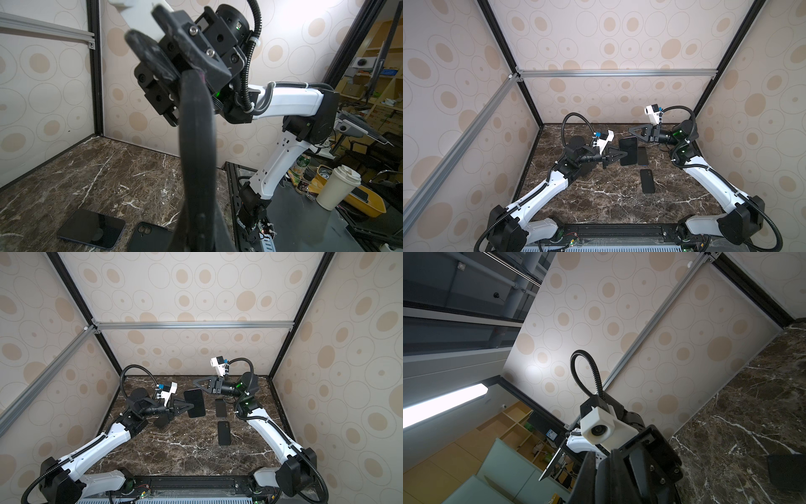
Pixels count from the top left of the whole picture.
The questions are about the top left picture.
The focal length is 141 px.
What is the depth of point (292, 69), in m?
0.601
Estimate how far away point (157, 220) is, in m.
0.440
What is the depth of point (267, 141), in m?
0.737
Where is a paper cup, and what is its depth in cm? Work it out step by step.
Pixel: (337, 187)
Edge pixels: (318, 202), (354, 170)
Size in pixels = √((354 − 318)² + (202 − 170)²) = 48 px
True size ≈ 20.5 cm
Depth = focal length × true size ÷ size in pixels = 141 × 20.5 ÷ 48 = 60.2 cm
